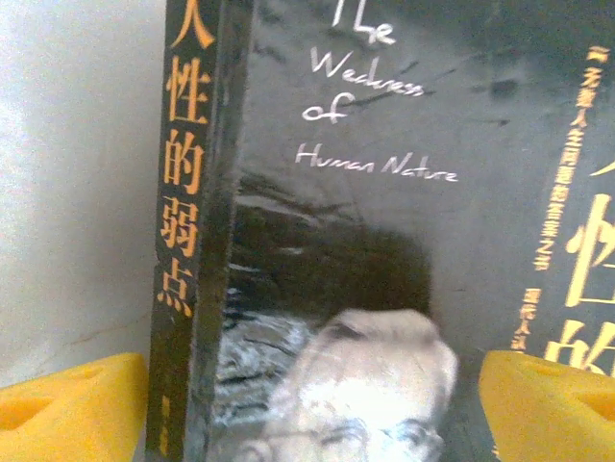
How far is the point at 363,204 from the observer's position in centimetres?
7.8

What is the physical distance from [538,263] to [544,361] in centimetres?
2.7

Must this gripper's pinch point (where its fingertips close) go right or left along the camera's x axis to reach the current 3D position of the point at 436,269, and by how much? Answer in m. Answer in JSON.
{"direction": "right", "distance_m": 0.029}

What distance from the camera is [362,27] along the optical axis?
0.227 ft

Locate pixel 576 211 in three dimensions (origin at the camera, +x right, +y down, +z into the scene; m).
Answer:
(0.070, -0.005, 0.097)

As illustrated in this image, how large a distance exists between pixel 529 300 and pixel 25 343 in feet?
0.44

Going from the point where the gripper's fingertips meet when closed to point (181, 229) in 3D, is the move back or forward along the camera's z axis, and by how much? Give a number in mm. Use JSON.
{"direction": "back", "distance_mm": 22}

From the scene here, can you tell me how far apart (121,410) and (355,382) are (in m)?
0.05

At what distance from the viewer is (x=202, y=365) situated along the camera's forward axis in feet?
0.24

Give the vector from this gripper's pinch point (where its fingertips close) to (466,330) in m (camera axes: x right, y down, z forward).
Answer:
(0.039, -0.009, 0.002)

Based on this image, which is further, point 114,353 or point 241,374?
point 114,353

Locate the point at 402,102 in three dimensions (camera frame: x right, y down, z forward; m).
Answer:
(0.019, -0.026, 0.076)

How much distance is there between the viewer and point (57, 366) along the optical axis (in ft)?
0.35

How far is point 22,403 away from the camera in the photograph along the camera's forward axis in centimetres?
7.2

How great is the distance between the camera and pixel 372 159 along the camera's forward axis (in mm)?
76

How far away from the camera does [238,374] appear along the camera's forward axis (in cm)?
7.6

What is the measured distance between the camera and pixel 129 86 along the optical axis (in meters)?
0.11

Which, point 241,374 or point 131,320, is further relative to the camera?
point 131,320

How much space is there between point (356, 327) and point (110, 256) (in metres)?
0.08

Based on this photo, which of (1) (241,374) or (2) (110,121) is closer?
(1) (241,374)

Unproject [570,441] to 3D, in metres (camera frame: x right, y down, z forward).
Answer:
(0.044, 0.036, 0.063)

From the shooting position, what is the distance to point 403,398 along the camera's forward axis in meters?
0.09

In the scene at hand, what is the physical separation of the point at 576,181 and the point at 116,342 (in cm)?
13.9

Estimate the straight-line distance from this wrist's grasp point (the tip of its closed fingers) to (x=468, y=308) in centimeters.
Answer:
4.2

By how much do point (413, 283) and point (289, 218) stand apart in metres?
0.04
